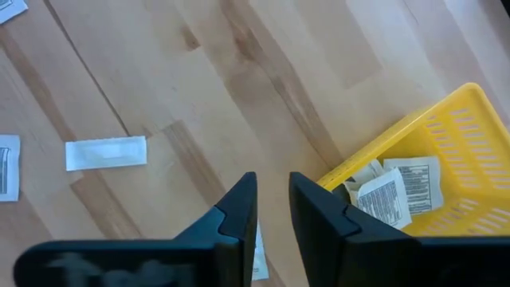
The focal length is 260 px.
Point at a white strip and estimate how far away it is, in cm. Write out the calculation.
Pixel: (121, 151)
Opposite edges: (66, 156), (146, 149)
Size in the image = sqrt((146 - 66)**2 + (156 - 149)**2) = 80 px
True size ~ 6.1 cm
Depth = focal length * true size / size in the image = 260 * 6.1 / 80 = 19.8 cm
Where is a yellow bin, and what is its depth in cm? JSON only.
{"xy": [454, 131], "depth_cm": 20.8}
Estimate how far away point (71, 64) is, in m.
0.201
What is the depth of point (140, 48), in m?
0.207
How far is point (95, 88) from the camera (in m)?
0.203
